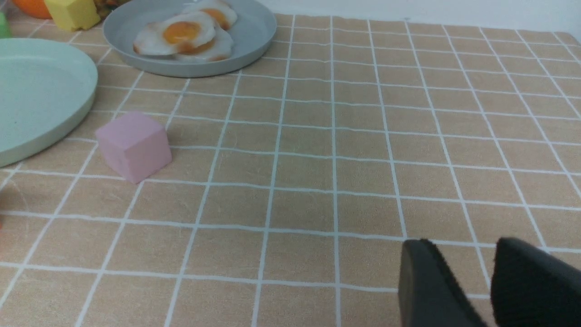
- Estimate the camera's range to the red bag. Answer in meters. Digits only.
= Red bag not found
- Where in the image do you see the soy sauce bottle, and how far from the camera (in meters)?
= No soy sauce bottle in view
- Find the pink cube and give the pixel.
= (134, 145)
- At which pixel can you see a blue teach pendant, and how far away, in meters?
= Not visible
